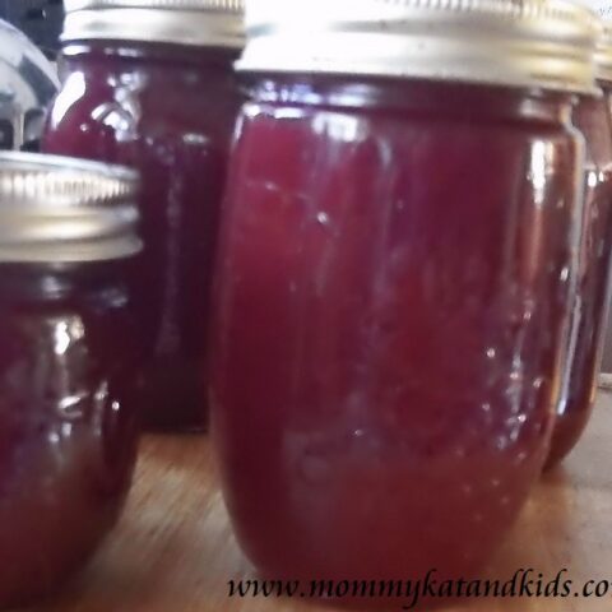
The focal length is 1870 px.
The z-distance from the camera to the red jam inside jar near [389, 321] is 15.1 inches.
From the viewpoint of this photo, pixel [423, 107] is 14.8 inches away.
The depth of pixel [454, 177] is 14.9 inches.
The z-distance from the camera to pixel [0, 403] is 14.7 inches.
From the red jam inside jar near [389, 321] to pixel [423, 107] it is 1.7 inches.
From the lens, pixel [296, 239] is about 15.3 inches away.
